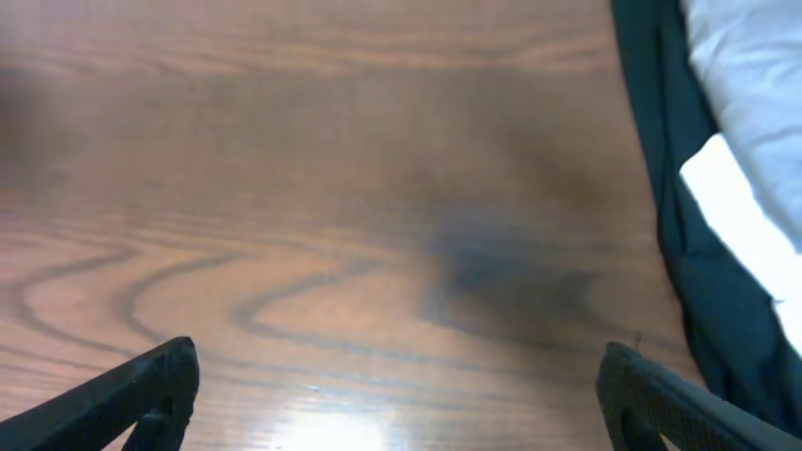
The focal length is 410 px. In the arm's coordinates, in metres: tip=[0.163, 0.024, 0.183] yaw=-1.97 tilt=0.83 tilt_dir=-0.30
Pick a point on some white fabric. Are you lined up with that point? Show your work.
White fabric: pixel (753, 238)
Going straight down, the gripper lands at: (426, 386)
Gap right in the picture ≈ 0.202 m
Gap up in the picture ≈ 0.084 m
Picture right, in the arm's axes = (cos(yaw), sin(yaw)) = (cos(-1.97), sin(-1.97)) = (-0.389, -0.921)
Picture up, in the arm's axes = (-sin(yaw), cos(yaw)) = (0.921, -0.389)
Move = gap right × picture right + gap up × picture up = 0.202 × (-0.389, -0.921) + 0.084 × (0.921, -0.389) = (-0.001, -0.219) m
Target = tip + move = (0.163, 0.024) + (-0.001, -0.219) = (0.162, -0.195) m
Length of the move = √((-0.001)² + (-0.219)²) = 0.219 m
Lined up (within 0.02 m)? 0.219 ≥ 0.02, so no
